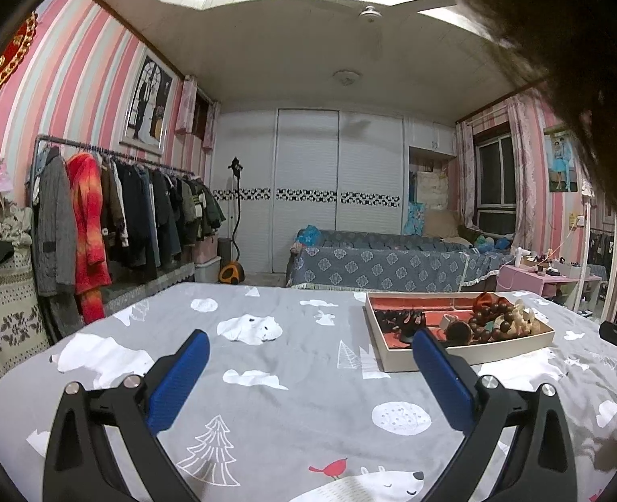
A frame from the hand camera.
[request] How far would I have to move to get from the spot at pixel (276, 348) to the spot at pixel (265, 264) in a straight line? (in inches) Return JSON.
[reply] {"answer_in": 133.3}
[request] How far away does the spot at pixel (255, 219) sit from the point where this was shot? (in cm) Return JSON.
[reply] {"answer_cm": 360.3}
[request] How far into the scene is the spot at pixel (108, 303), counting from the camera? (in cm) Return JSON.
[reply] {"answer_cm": 113.8}
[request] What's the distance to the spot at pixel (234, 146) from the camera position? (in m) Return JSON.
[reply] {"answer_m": 3.453}
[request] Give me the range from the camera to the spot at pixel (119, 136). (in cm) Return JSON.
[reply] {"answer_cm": 147.4}
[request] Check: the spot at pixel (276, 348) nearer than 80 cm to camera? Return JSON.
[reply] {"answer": true}
